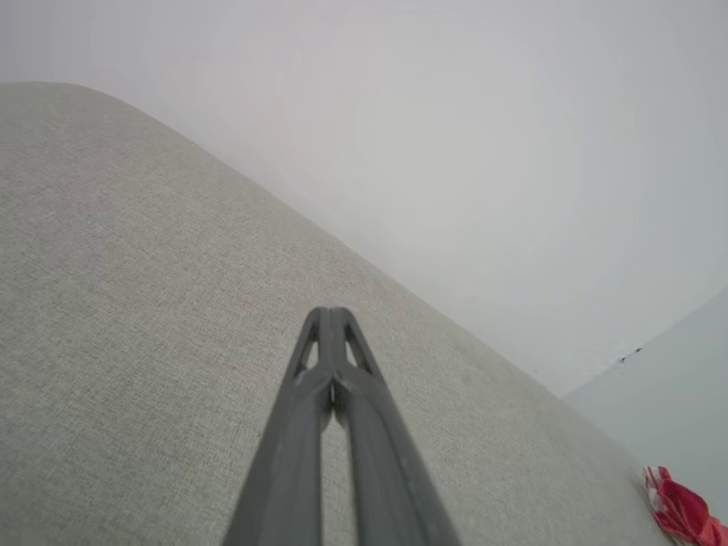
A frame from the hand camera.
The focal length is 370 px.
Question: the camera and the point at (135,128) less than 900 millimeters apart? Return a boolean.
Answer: true

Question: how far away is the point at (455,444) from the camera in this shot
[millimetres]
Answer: 307 millimeters

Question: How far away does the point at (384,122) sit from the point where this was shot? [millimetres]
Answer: 577 millimeters

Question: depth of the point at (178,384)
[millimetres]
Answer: 197 millimeters

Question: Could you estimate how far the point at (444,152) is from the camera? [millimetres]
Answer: 599 millimeters

